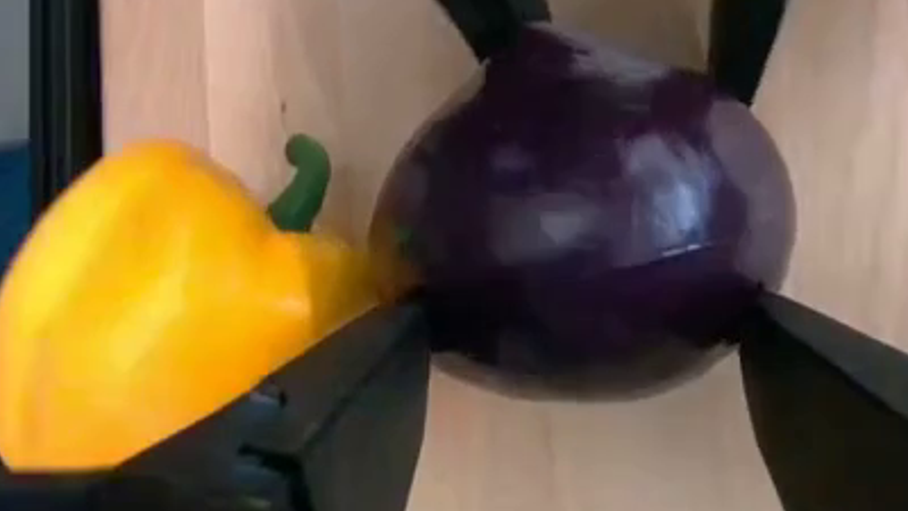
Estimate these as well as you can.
To keep a tool well away from the yellow pepper at pixel x=157, y=305, on which side of the glossy round purple ball at pixel x=586, y=219 should it wait, right or left in the image?
=> right
Suppose the yellow pepper at pixel x=157, y=305 stays put and the glossy round purple ball at pixel x=586, y=219 is blown toward it. Would the glossy round purple ball at pixel x=586, y=219 drift to the right in the photo?
=> no
A robot ignoring depth compares the image sizes of the glossy round purple ball at pixel x=586, y=219 and the yellow pepper at pixel x=157, y=305. Would it overestimate or underestimate the true size of the yellow pepper at pixel x=157, y=305 relative to the glossy round purple ball at pixel x=586, y=219?
=> underestimate
